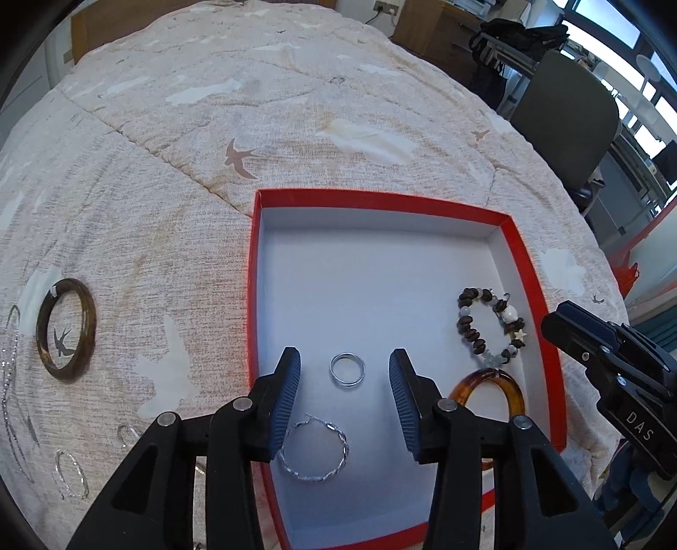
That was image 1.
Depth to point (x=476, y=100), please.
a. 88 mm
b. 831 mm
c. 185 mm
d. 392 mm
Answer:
d.
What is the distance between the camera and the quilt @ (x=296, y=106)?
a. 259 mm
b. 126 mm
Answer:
a.
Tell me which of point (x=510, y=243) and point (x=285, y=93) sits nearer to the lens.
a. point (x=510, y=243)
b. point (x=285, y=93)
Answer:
a.
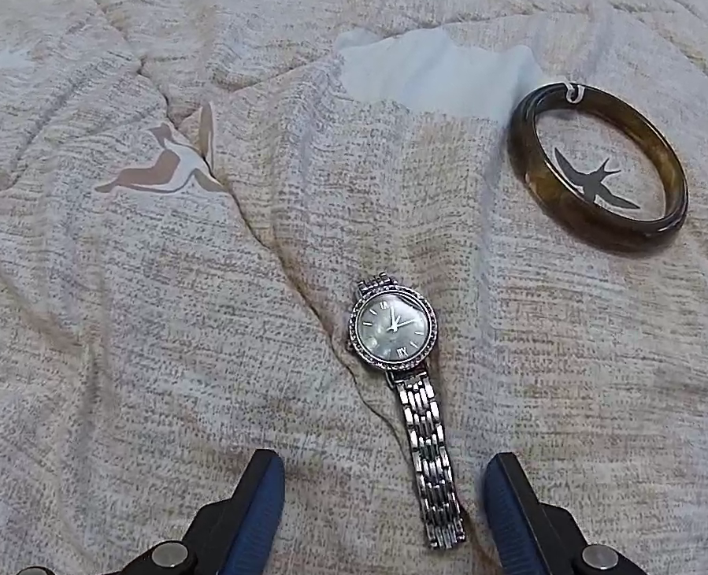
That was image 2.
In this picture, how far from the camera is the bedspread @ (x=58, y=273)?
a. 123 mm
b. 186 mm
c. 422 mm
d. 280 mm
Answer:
a.
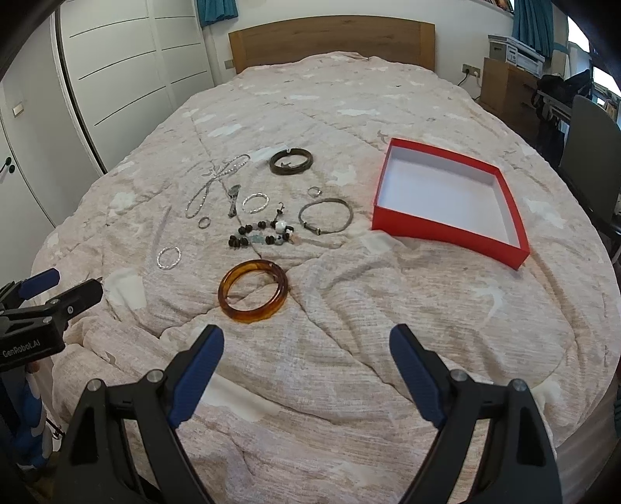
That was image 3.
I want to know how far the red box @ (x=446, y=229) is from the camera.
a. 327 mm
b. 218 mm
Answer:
b.
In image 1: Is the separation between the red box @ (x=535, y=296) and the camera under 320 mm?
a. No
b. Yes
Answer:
b.
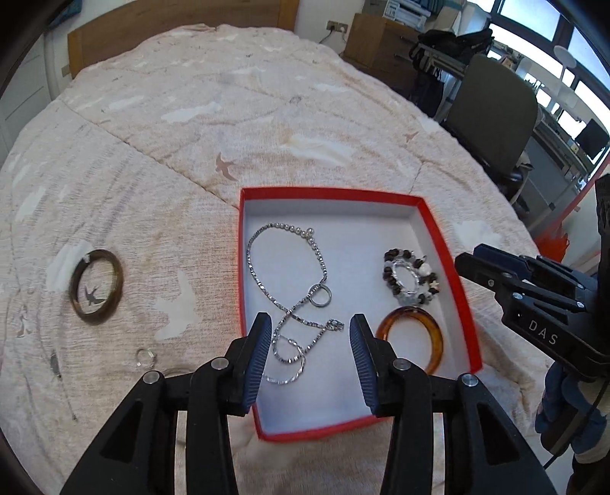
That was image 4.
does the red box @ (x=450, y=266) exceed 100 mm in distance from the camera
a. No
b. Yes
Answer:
b.
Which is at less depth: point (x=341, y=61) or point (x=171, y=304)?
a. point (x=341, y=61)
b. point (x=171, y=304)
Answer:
b.
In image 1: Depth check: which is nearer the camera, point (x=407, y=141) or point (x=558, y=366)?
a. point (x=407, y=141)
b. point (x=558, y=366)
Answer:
b.
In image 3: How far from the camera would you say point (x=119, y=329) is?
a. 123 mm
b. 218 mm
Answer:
b.
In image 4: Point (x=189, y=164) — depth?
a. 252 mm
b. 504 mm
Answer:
a.
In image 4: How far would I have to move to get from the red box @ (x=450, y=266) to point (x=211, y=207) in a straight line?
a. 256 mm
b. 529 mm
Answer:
a.
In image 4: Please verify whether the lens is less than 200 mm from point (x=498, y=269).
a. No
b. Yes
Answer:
b.
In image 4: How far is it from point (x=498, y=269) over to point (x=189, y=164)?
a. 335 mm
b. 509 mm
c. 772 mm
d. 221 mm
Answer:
a.
